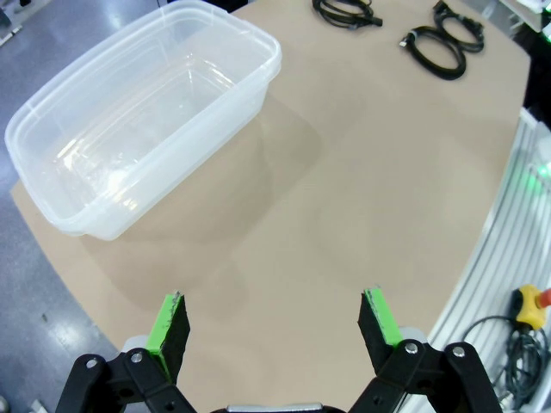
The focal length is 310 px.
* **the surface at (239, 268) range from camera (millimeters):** 362
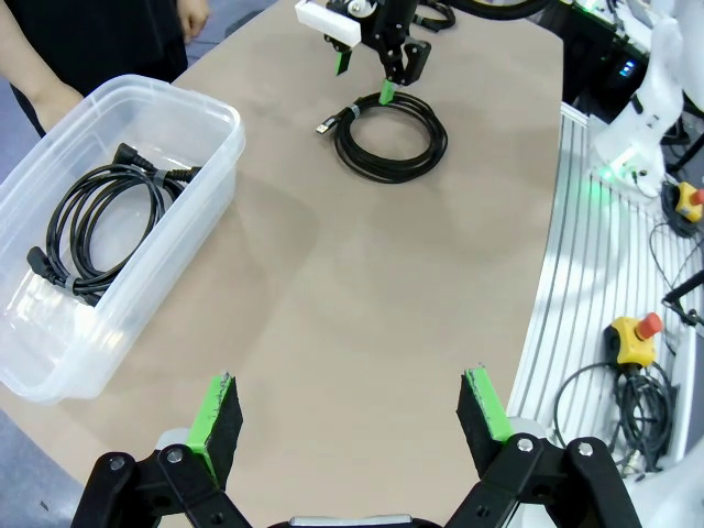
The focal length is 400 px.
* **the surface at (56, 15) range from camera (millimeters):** 396
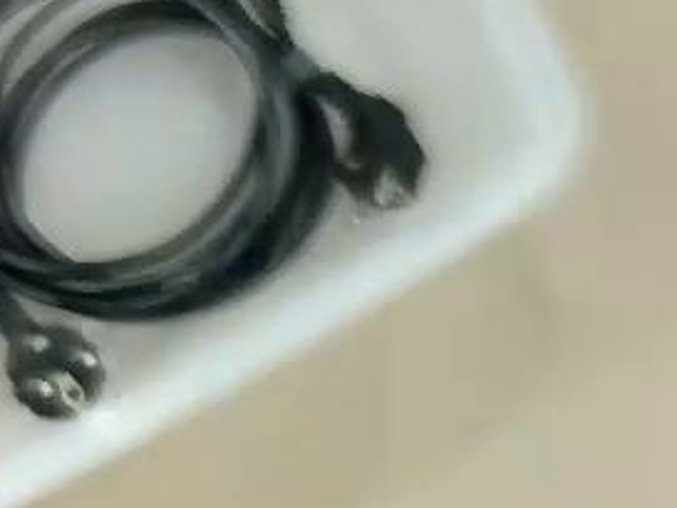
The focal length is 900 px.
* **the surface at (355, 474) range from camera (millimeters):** 397
